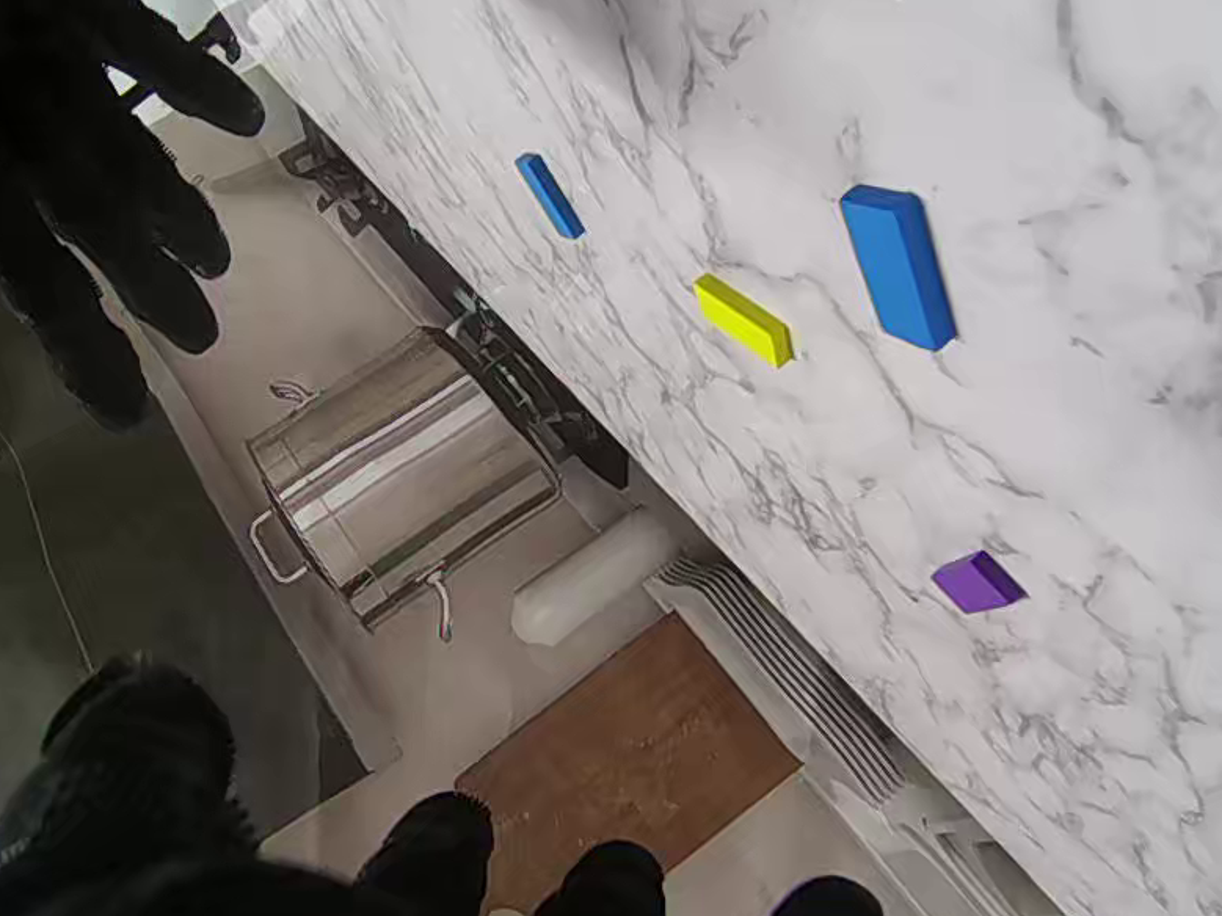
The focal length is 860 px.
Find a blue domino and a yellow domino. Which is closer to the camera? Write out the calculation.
Blue domino: at (885, 212), depth ~ 19.7 cm
Yellow domino: at (731, 311), depth ~ 31.8 cm
Comparison: 19.7 < 31.8
Answer: blue domino
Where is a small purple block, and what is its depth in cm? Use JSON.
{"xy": [974, 581], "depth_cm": 30.4}
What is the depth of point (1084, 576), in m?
0.250
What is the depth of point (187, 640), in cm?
81.8
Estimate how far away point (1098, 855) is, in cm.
42.8
